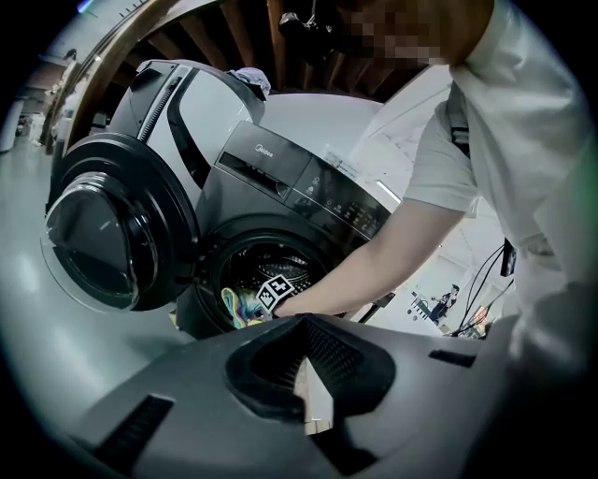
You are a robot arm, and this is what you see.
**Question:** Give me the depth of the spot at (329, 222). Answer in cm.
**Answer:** approximately 33.2 centimeters

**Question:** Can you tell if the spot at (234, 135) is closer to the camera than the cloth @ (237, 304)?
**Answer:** yes

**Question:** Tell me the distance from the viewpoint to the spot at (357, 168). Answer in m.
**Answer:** approximately 0.427 meters

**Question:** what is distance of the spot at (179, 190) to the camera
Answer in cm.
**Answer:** approximately 23.1 centimeters

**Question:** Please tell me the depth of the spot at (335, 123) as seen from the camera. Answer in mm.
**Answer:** approximately 1418 millimeters

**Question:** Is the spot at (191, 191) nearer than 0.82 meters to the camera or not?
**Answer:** yes

